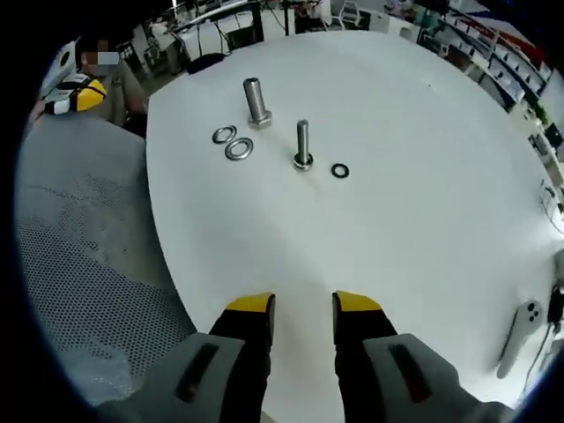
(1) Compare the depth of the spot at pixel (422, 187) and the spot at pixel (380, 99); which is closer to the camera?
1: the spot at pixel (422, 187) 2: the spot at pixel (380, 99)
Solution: 1
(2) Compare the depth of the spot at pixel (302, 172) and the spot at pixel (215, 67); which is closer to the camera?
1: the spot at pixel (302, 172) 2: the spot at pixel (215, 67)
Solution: 1
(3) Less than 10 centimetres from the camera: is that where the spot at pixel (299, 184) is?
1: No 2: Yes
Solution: 1
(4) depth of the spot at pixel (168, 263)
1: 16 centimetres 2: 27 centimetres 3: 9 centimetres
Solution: 1
